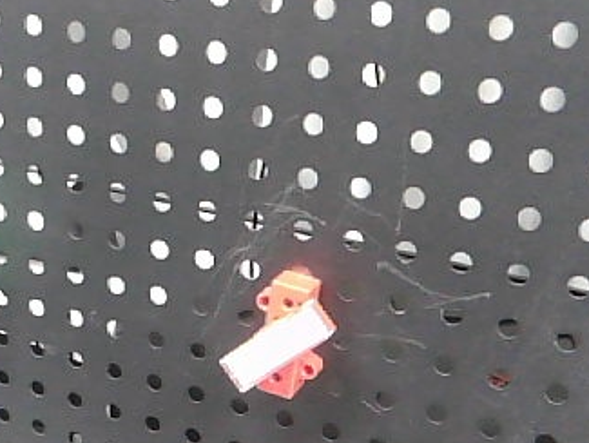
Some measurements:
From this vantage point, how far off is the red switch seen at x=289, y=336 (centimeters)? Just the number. 26.1
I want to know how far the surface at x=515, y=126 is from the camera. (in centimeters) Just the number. 23.6
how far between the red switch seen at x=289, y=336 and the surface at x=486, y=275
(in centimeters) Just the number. 5.9
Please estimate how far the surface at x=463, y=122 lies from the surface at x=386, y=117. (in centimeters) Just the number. 2.1
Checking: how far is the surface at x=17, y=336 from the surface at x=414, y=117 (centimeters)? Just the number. 16.9
